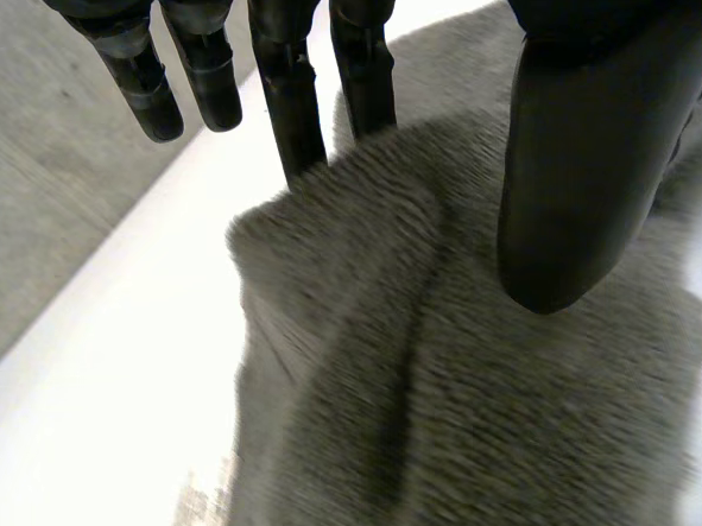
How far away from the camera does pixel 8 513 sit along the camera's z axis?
1.151ft

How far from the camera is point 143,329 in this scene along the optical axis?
0.402 meters

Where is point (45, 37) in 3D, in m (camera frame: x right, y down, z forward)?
(-0.377, -0.279, 0.577)

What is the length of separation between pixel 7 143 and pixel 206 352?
431mm

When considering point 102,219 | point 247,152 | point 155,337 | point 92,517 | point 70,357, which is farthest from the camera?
point 102,219

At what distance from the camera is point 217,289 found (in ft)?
1.229

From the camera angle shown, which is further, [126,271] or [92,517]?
[126,271]

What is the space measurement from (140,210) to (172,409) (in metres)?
0.394

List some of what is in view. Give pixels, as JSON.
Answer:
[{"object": "towel", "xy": [478, 412]}]

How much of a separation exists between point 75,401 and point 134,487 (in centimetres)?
14.7

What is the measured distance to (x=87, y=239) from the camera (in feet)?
2.032

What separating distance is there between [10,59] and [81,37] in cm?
9.1

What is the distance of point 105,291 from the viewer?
511mm

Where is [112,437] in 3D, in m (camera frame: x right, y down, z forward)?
(-0.168, 0.123, 0.330)

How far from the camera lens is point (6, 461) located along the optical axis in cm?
40.0

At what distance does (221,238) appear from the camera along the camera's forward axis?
16.88 inches

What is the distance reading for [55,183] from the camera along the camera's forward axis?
591mm

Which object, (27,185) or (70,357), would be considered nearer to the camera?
(70,357)
